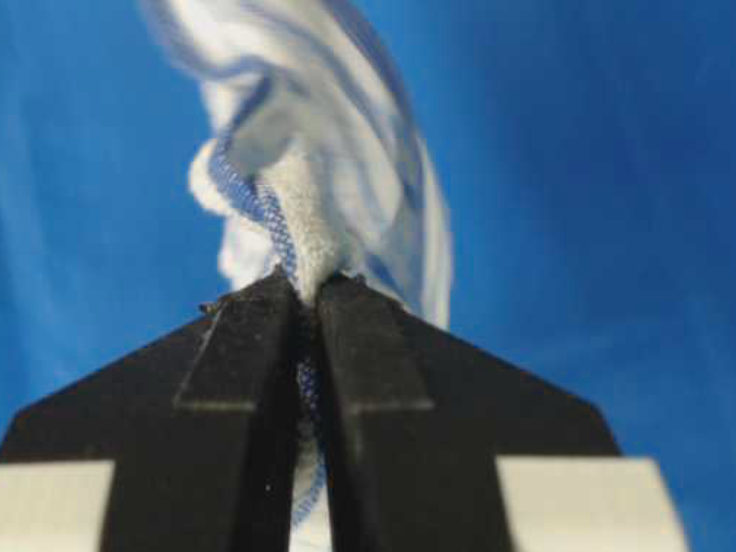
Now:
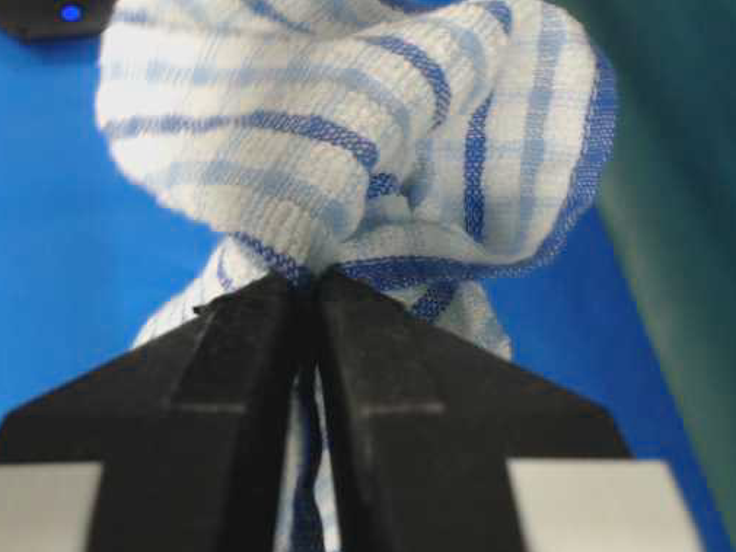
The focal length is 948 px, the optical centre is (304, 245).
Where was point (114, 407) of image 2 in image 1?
on the gripper
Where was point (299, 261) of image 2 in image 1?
moved
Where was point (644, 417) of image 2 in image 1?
out of view
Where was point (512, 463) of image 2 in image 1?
on the gripper
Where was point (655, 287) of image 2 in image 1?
out of view
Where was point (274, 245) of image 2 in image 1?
moved
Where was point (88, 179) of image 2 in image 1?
out of view
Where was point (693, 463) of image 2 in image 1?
out of view
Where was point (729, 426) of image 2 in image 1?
out of view
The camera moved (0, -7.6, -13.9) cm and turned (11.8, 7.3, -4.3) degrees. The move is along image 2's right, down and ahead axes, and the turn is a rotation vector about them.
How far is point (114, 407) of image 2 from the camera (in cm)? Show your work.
Match in image 1: it moves with the camera, so can't triangulate
Depth ≈ 8.8 cm
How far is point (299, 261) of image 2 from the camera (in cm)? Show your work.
Match in image 1: it moved, so can't triangulate
Depth ≈ 13.6 cm
